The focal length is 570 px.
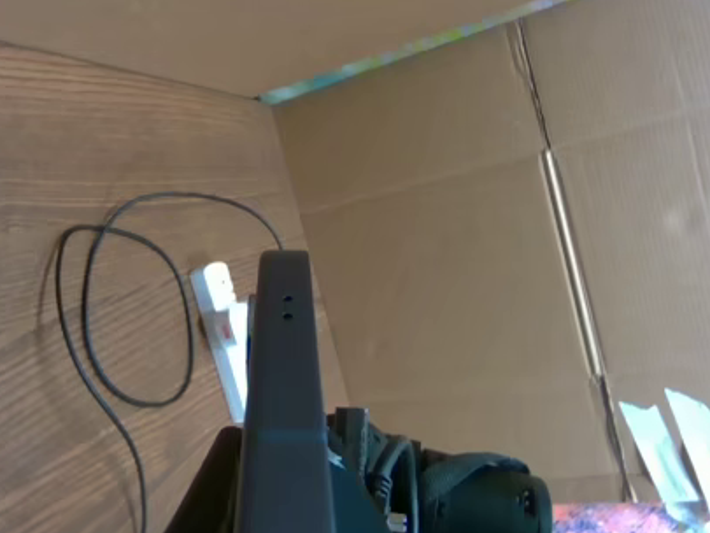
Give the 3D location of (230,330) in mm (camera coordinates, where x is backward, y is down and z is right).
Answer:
(-683, 78, -153)

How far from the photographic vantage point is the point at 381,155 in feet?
3.393

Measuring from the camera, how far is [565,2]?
3.047ft

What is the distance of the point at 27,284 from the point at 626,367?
2.969 ft

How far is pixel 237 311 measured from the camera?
693 mm

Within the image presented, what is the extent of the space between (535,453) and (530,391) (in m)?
0.111

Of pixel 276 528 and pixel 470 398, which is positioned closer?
pixel 276 528

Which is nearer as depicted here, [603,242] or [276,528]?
[276,528]

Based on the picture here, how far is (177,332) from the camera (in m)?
0.657

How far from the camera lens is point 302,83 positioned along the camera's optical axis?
39.40 inches

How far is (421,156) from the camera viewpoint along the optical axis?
1.017 m

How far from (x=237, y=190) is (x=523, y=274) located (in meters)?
0.502

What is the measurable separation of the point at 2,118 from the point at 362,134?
658mm

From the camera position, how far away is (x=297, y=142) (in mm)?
1070

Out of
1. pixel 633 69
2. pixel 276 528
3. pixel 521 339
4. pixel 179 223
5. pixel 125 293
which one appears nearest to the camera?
pixel 276 528

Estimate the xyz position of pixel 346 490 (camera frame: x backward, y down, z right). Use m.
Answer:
(-0.072, 0.028, -0.001)

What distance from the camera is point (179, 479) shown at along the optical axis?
60.8 centimetres

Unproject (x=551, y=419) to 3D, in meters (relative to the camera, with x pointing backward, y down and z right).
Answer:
(-1.030, 0.264, 0.334)

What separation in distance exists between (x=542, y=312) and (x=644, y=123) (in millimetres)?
335

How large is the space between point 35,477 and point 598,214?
2.859 feet

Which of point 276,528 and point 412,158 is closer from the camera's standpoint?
point 276,528

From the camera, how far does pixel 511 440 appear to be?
3.456 feet

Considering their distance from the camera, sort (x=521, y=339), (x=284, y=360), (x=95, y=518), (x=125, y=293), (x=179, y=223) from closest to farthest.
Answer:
(x=284, y=360) < (x=95, y=518) < (x=125, y=293) < (x=179, y=223) < (x=521, y=339)
